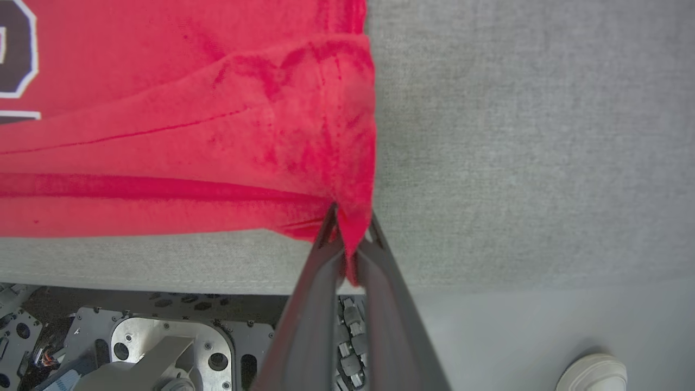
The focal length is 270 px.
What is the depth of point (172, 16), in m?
0.11
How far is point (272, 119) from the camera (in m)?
0.11
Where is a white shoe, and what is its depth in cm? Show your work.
Location: (597, 373)
Opposite edges: (564, 372), (626, 372)
Size in pixels = 626 - 564 = 62 px
Real size ≈ 11.5 cm
Depth = focal length · real size / size in pixels = 270 · 11.5 / 62 = 50.1 cm
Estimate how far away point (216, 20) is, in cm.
10.7
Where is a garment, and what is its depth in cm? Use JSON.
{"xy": [203, 132], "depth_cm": 11.4}
